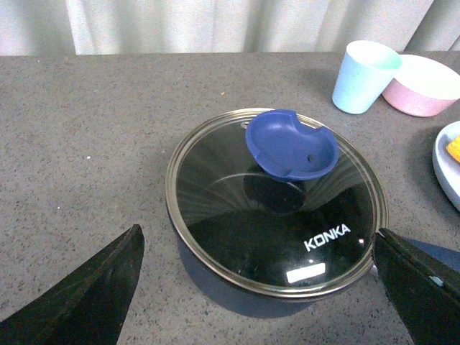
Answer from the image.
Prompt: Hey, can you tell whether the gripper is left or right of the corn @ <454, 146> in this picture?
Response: left

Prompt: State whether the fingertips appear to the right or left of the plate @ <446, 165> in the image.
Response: left

